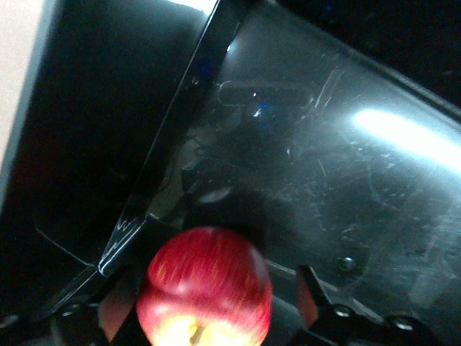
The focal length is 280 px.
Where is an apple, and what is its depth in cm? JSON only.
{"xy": [205, 295], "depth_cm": 12.3}
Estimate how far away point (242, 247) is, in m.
0.144
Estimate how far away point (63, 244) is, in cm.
14.0
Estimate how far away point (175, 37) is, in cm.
12.7
